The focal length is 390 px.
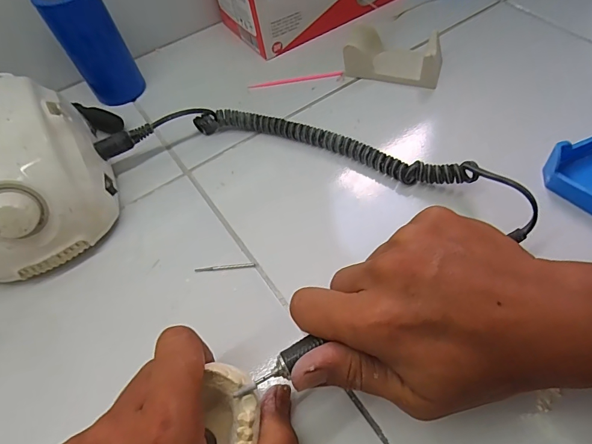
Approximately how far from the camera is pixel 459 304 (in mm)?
177

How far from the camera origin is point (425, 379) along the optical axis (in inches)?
6.94

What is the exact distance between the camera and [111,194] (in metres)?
0.321

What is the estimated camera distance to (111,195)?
0.320 meters

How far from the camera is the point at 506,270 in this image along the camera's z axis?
0.613 feet

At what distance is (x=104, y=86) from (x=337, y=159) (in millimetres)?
240

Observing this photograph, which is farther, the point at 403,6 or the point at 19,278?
the point at 403,6

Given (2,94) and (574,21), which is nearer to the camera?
(2,94)

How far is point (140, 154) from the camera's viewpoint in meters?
0.366

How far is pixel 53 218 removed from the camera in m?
0.285

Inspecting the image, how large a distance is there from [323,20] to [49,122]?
0.907 feet

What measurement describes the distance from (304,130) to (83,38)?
0.211m

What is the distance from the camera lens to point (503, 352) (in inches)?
6.79

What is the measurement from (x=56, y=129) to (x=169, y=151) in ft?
0.289

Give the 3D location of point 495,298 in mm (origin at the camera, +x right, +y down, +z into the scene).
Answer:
(94, 36, 178)

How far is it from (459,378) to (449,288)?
0.134 ft

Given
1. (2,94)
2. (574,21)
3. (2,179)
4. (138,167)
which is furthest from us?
(574,21)

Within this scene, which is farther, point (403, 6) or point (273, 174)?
point (403, 6)

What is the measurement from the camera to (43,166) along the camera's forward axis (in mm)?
281

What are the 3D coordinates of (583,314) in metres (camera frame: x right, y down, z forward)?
(0.132, 0.043, 0.170)

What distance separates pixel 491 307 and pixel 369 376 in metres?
0.067

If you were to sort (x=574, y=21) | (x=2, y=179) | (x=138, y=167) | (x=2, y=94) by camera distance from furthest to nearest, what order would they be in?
(x=574, y=21), (x=138, y=167), (x=2, y=94), (x=2, y=179)

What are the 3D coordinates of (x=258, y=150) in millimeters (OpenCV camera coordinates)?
(-32, -63, 351)
